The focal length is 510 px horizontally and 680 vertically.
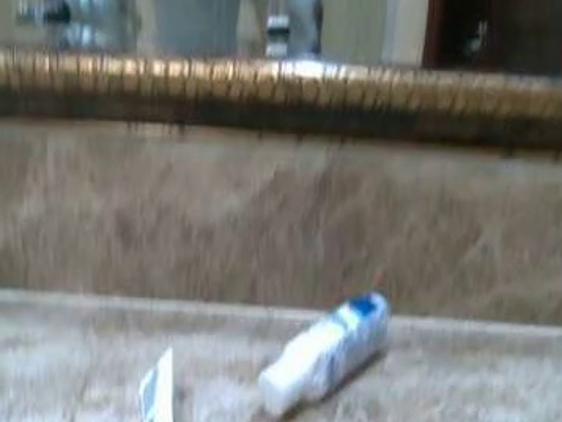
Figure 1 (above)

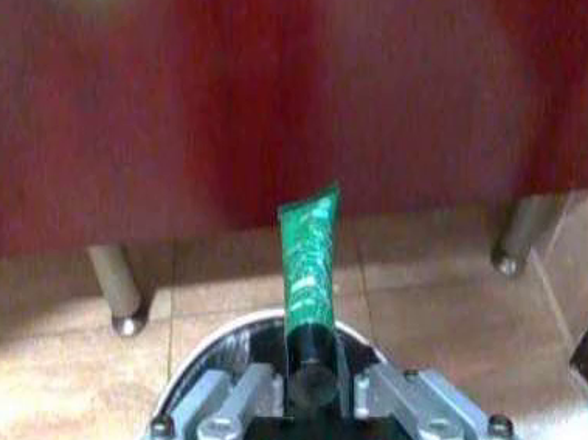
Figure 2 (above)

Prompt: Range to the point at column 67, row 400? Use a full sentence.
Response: The camera is 72.9 centimetres from the point at column 67, row 400.

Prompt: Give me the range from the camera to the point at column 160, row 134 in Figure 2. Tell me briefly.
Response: 50.0 centimetres, roughly.

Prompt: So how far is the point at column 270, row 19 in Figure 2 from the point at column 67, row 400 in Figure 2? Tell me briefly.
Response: About 53.5 centimetres apart.

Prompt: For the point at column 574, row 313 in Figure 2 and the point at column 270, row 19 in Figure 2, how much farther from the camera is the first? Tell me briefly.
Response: Roughly 26.8 centimetres farther from the camera.

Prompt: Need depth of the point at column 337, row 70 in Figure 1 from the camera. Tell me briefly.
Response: About 46.0 centimetres.

